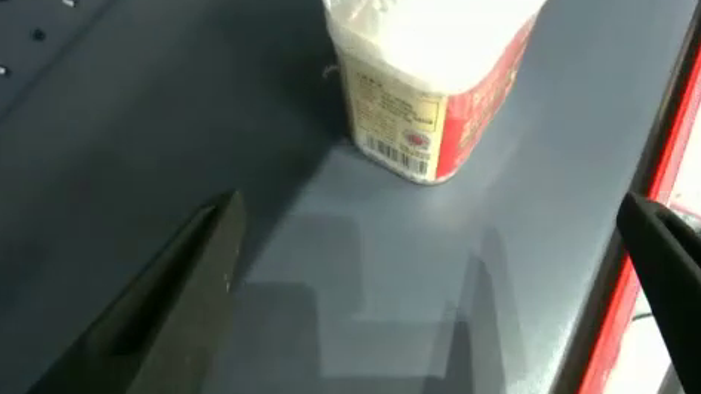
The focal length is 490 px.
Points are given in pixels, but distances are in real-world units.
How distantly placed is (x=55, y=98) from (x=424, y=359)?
0.220 metres

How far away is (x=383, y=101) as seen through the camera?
176mm

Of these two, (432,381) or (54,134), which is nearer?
(432,381)

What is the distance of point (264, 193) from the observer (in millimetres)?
227

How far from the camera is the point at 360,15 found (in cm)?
15.9

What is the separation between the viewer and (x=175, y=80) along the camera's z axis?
0.263 meters

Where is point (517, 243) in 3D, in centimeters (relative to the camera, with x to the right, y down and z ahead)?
(7.0, 2.0, 19.5)

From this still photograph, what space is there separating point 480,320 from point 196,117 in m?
0.168

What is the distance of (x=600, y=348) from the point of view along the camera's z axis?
0.182m

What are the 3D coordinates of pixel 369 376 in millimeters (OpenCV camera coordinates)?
(8, 70, 183)

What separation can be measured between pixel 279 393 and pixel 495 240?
4.18 inches

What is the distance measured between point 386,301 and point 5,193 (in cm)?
18.9

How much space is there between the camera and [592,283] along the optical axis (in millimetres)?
190

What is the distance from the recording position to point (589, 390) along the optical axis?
17.5 cm

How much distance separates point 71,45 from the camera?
26.0cm

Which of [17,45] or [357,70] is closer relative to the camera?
[357,70]

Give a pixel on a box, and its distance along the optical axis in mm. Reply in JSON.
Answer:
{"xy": [429, 58], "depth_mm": 149}
